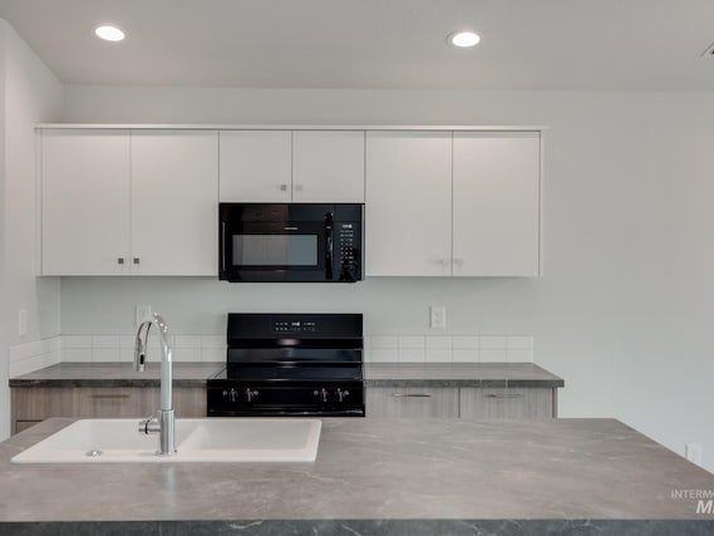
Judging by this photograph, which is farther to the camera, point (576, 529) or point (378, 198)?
point (378, 198)

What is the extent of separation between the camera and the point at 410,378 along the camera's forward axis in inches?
112

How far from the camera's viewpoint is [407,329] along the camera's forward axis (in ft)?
11.1

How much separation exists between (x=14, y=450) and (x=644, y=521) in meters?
1.50

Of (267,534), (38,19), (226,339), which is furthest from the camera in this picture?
(226,339)

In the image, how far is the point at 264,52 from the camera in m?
2.94

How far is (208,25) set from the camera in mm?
2700

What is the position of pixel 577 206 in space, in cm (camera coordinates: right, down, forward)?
(126, -35, 334)

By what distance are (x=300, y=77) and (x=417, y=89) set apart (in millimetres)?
661

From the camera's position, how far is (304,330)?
3.32 metres

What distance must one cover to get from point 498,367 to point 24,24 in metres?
2.88

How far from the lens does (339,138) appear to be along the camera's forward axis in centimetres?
304

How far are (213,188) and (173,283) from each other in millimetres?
653

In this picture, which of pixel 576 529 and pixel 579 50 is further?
pixel 579 50

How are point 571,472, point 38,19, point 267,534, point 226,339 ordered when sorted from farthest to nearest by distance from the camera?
point 226,339, point 38,19, point 571,472, point 267,534

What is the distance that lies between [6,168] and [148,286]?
3.08ft

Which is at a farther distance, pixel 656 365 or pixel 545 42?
pixel 656 365

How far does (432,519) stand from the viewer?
1.12 metres

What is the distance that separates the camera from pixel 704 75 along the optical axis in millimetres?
3146

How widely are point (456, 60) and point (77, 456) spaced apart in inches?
97.6

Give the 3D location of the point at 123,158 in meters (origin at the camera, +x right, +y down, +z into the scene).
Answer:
(-1.19, -0.56, 3.03)

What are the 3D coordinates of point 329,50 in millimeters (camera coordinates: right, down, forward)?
(-136, -1072, 2916)

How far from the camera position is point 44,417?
278 cm
